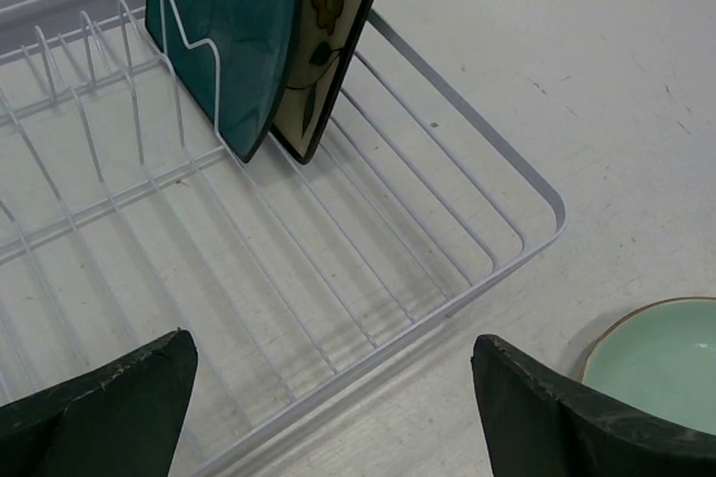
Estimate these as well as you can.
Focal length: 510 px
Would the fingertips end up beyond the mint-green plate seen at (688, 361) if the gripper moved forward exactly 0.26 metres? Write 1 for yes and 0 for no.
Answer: 1
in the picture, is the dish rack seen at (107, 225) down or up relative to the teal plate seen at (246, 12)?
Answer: down
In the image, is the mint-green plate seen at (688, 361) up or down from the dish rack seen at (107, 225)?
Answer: down
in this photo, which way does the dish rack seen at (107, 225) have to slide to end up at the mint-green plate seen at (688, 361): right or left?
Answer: right
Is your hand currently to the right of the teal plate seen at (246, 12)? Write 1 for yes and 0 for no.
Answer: 1
